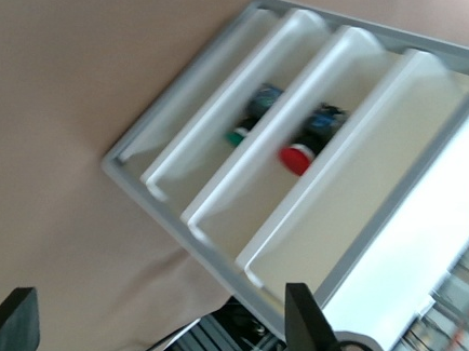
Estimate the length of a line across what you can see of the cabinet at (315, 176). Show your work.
Actual size ≈ 28.1 cm
Endpoints: (219, 280), (441, 42)
Size in pixels = √((441 − 219)² + (280 − 42)²) = 325 px
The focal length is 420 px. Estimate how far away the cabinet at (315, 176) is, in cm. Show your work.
Depth = focal length × actual size ÷ size in pixels = 420 × 28.1 ÷ 325 = 36.3 cm
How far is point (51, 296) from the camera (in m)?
0.541
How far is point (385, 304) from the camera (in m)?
0.409
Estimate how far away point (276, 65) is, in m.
0.467
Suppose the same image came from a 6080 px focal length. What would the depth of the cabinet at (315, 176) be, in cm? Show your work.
Depth = focal length × actual size ÷ size in pixels = 6080 × 28.1 ÷ 325 = 525.7 cm
